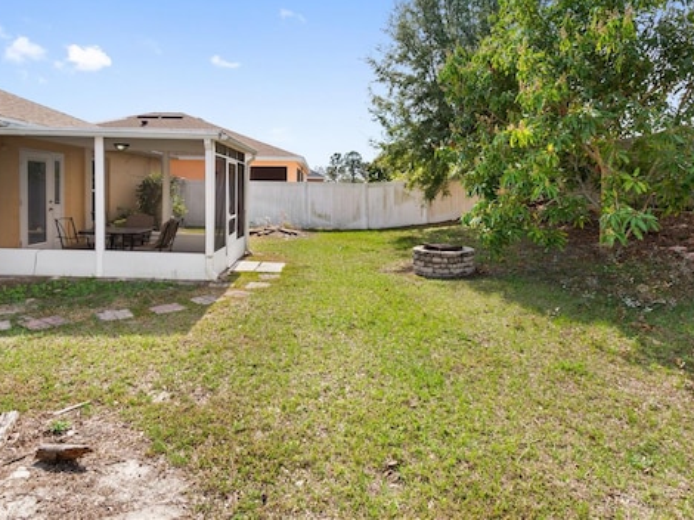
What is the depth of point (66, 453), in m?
2.891
